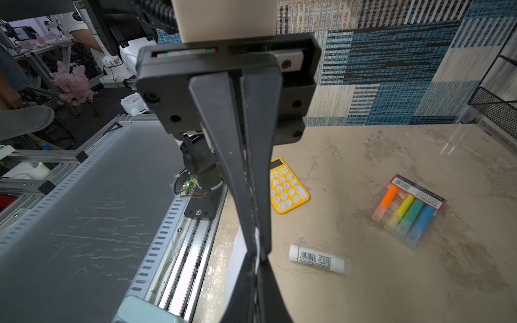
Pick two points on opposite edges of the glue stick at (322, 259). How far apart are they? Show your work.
True size ~ 10.9 cm
Endpoints: (289, 251), (351, 267)
Apparent size = sqrt((351 - 289)**2 + (267 - 251)**2) = 64 px
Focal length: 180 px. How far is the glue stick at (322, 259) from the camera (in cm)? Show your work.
Depth = focal length * true size / apparent size = 180 * 10.9 / 64 = 30.7 cm
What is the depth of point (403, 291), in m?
0.28
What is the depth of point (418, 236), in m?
0.33
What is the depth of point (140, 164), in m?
0.55
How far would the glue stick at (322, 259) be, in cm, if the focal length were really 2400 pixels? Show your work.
Depth = focal length * true size / apparent size = 2400 * 10.9 / 64 = 408.8 cm
